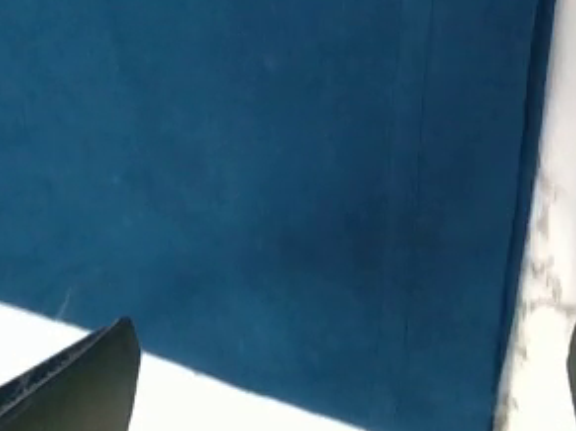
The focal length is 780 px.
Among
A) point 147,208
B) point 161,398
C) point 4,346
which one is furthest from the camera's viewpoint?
point 4,346

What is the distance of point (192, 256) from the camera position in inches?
7.18

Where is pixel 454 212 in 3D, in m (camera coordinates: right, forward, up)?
(0.033, 0.150, 0.001)

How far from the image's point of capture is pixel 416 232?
0.507 ft

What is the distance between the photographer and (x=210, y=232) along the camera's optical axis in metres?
0.178

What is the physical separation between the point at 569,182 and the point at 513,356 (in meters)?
0.039

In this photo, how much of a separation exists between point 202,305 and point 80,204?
0.039m

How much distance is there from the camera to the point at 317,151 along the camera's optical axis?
0.159m

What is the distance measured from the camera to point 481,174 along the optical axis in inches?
5.68

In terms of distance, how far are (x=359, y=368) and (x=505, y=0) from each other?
8.5 centimetres

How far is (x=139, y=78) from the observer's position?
0.174 meters

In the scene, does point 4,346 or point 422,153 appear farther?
point 4,346

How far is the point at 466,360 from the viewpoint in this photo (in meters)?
0.159

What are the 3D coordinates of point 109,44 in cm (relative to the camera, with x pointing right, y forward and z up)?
(-3.9, 17.5, 3.8)

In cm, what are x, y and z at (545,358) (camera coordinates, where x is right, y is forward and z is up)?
(5.2, 15.2, -2.9)

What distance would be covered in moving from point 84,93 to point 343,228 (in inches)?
2.71

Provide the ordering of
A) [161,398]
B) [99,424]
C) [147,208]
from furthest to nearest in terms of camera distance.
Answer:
[161,398], [147,208], [99,424]

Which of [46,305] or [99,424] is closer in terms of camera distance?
[99,424]

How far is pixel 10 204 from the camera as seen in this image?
203 mm

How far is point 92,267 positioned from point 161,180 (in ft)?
0.112

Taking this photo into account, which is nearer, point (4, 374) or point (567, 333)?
point (567, 333)

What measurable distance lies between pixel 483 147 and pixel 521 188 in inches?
0.42

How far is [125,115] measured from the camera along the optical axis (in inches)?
7.06
